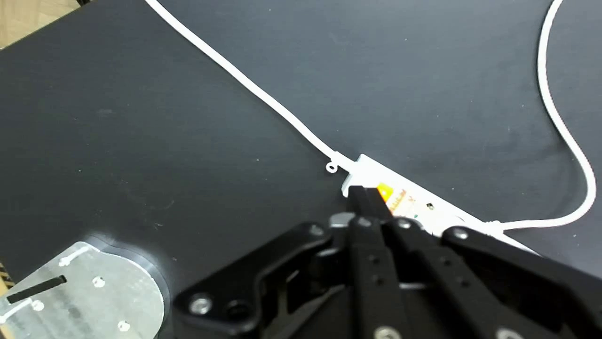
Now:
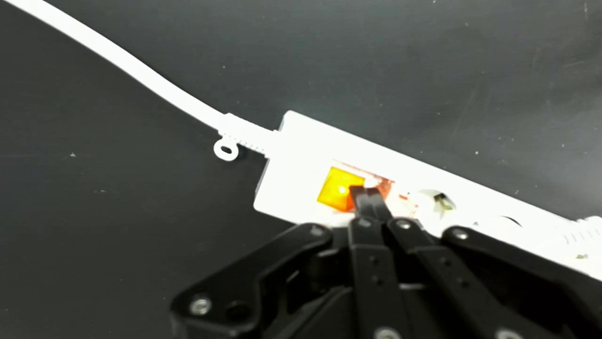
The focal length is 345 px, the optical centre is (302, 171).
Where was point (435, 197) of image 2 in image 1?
[427, 205]
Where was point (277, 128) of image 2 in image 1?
[356, 160]
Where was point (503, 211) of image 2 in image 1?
[458, 214]
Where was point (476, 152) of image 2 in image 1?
[452, 188]
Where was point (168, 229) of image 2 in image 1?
[292, 202]
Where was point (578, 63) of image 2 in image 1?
[505, 152]
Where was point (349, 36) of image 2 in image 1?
[397, 125]
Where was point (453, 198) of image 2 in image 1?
[435, 204]
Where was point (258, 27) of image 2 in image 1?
[356, 115]
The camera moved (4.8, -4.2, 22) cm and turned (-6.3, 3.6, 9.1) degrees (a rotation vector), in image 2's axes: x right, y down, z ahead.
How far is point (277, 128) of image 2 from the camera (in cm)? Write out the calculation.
Match in image 1: (356, 160)
Lens distortion: small
Without the rotation = (356, 160) rotated by (6.3, -3.6, -9.1) degrees = (329, 115)
Disparity in x = 329 - 277 = 52 px
Pixels from centre = 329 - 302 = 27 px
Depth = (focal length · move right - pixels from centre · move ahead) / disparity = (345 · 4.8 - 27 · 22) / 52 = (1656 - 594) / 52 = 1062 / 52 = 20.4 cm
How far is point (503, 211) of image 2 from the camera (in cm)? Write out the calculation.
Match in image 1: (458, 214)
Lens distortion: small
Without the rotation = (458, 214) rotated by (6.3, -3.6, -9.1) degrees = (434, 153)
Disparity in x = 434 - 503 = -69 px
Pixels from centre = 434 - 302 = 132 px
Depth = (focal length · move right - pixels from centre · move ahead) / disparity = (345 · 4.8 - 132 · 22) / (-69) = (1656 - 2904) / (-69) = -1248 / (-69) = 18.1 cm
